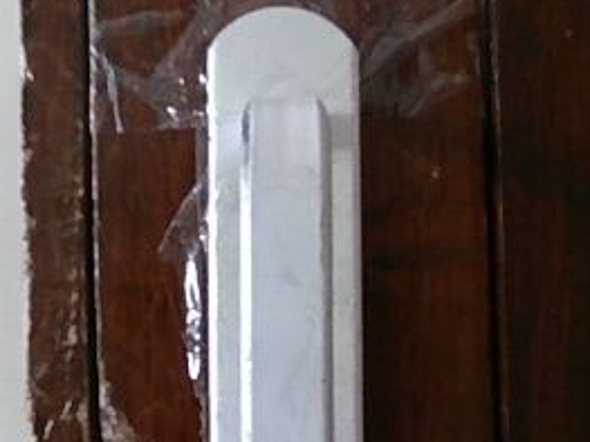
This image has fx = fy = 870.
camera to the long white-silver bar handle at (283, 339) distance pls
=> 15.2 centimetres
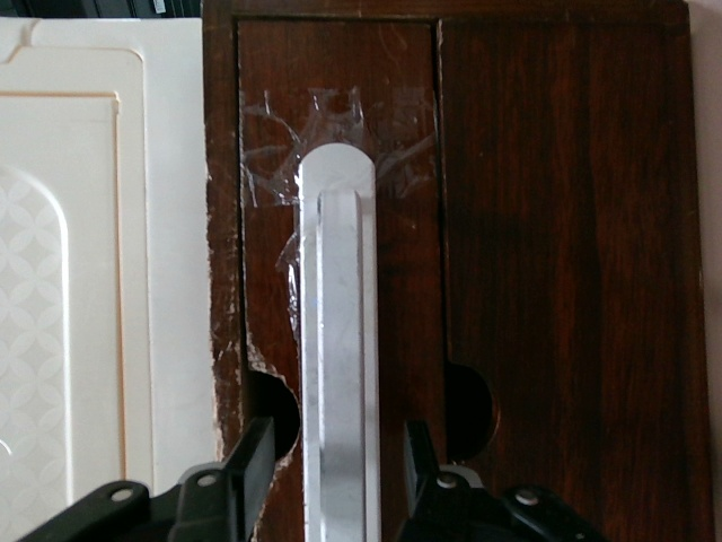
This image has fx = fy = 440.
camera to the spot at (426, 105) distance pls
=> 18.2 centimetres
